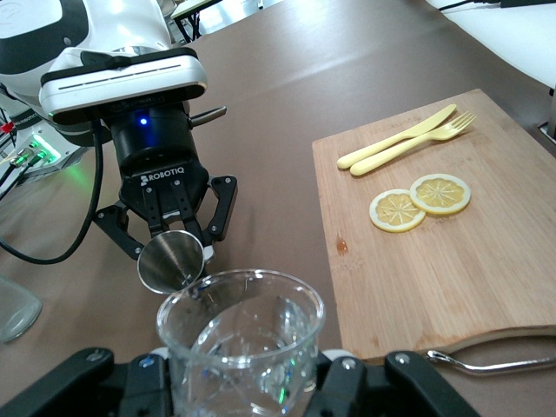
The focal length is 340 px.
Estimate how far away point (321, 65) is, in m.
0.74
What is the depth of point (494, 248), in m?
0.29
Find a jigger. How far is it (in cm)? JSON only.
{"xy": [172, 262], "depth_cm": 27.7}
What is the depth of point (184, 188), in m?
0.31
